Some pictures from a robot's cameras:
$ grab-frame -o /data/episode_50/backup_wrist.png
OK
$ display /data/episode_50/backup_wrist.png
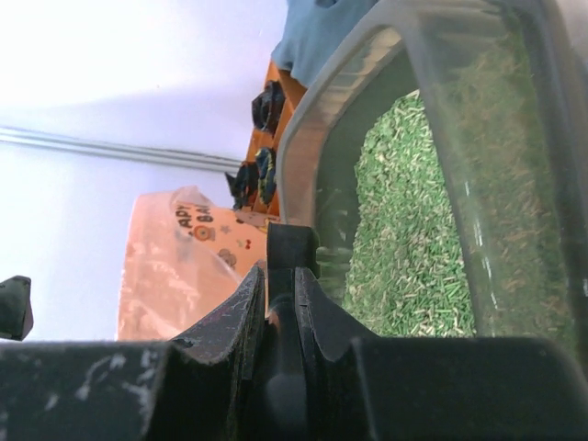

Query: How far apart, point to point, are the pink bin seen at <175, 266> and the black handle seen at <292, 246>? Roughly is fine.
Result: A string stretched from the pink bin seen at <175, 266> to the black handle seen at <292, 246> would measure 25 cm.
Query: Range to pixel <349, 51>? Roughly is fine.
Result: The distance between the camera and pixel <349, 51> comes out to 21 cm.
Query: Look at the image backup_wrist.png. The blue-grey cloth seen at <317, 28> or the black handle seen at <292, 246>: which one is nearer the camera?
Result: In the depth comparison of the blue-grey cloth seen at <317, 28> and the black handle seen at <292, 246>, the closer one is the black handle.
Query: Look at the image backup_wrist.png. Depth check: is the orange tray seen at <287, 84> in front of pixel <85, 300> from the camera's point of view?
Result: Yes
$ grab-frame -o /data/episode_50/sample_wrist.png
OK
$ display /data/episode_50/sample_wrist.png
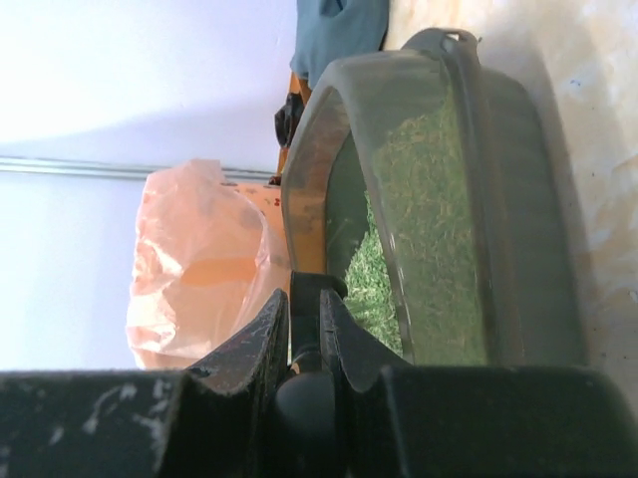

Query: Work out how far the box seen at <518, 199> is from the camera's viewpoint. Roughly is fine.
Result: The estimated depth of the box seen at <518, 199> from the camera is 19 cm.
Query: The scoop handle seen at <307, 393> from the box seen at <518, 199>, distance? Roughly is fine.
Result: The distance from the scoop handle seen at <307, 393> to the box seen at <518, 199> is 15 cm.
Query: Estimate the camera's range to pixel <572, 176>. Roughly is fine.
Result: Seen from the camera, pixel <572, 176> lies at a depth of 19 cm.
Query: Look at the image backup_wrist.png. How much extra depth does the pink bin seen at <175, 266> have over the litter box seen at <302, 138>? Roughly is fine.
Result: The difference in camera distance, the pink bin seen at <175, 266> minus the litter box seen at <302, 138>, is 7 cm.
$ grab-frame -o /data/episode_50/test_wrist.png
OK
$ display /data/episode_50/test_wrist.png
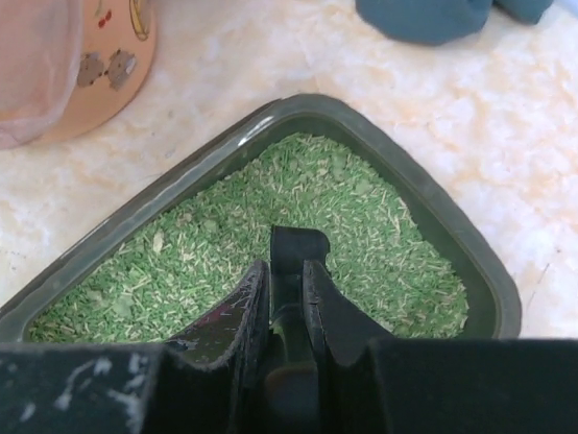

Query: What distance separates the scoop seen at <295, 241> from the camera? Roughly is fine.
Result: In camera coordinates, the scoop seen at <295, 241> has a depth of 18 cm.
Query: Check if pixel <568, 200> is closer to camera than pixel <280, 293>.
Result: No
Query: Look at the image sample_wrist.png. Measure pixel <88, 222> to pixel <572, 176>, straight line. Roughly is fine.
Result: The segment joining pixel <88, 222> and pixel <572, 176> has a length of 101 cm.
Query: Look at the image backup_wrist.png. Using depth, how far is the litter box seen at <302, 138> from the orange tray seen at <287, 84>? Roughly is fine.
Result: The litter box seen at <302, 138> and the orange tray seen at <287, 84> sit about 31 cm from each other.
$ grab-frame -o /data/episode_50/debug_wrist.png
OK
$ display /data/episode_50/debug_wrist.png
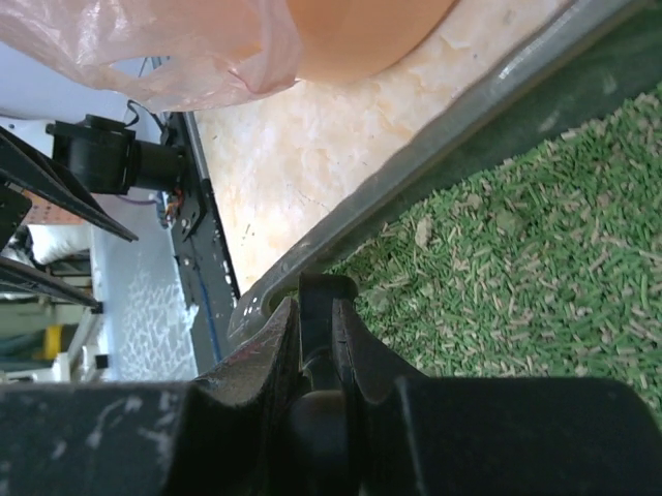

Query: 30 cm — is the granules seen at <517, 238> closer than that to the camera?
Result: Yes
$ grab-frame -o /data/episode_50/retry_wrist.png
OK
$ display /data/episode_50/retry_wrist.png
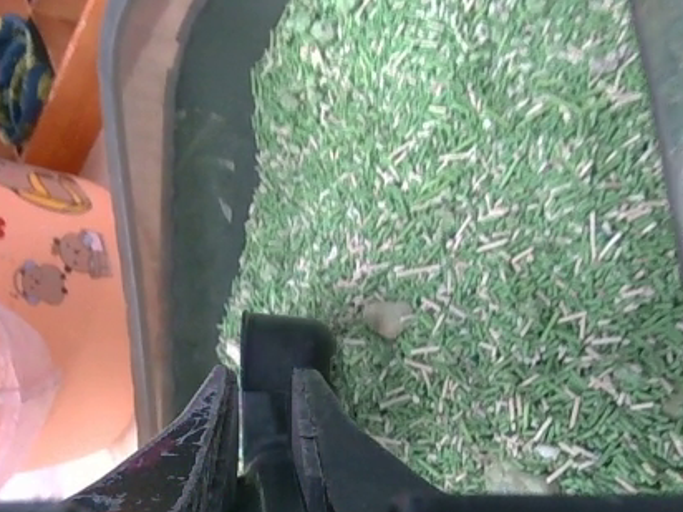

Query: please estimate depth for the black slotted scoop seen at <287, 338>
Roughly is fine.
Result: The camera is separated from the black slotted scoop seen at <287, 338> by 18 cm.
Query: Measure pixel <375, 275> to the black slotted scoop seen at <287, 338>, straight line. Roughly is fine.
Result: The black slotted scoop seen at <287, 338> lies at a distance from pixel <375, 275> of about 8 cm.
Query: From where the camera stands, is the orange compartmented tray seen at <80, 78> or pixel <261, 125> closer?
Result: When the orange compartmented tray seen at <80, 78> and pixel <261, 125> are compared by distance to the camera, the closer is pixel <261, 125>.
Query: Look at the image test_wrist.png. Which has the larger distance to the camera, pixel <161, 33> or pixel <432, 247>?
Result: Between pixel <161, 33> and pixel <432, 247>, the object deeper in the scene is pixel <161, 33>.
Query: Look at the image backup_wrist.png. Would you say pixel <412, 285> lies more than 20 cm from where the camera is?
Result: Yes
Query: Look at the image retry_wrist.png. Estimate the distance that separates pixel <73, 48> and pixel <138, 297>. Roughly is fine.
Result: The straight-line distance between pixel <73, 48> and pixel <138, 297> is 25 cm.
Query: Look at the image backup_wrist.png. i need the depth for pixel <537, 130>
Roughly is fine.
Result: Relative to the camera, pixel <537, 130> sits at a depth of 14 cm.
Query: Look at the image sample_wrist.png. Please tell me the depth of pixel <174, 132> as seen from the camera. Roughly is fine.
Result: Judging by eye, pixel <174, 132> is 87 cm from the camera.
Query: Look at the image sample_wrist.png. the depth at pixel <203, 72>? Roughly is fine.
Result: Pixel <203, 72> lies at roughly 70 cm from the camera.
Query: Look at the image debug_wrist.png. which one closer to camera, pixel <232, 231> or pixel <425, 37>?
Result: Of pixel <232, 231> and pixel <425, 37>, nearest the camera position is pixel <425, 37>.
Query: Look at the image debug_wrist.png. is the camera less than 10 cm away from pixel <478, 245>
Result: No
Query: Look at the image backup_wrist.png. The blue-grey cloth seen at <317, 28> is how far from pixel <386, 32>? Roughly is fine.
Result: The 3D distance between pixel <386, 32> and the blue-grey cloth seen at <317, 28> comes to 27 cm.
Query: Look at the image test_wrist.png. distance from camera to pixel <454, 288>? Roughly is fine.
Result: Pixel <454, 288> appears at a camera distance of 33 cm.
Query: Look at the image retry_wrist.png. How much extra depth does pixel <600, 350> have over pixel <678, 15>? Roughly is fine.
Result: Pixel <600, 350> sits deeper in the scene than pixel <678, 15>, by 7 cm.
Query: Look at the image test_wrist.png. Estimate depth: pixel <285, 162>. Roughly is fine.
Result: In camera coordinates, pixel <285, 162> has a depth of 36 cm.
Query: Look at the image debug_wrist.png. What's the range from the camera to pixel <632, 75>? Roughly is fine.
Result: The range from the camera to pixel <632, 75> is 15 cm.
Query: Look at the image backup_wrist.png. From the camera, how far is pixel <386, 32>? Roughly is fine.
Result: Pixel <386, 32> sits 18 cm from the camera.
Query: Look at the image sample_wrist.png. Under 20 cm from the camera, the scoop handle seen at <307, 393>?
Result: Yes
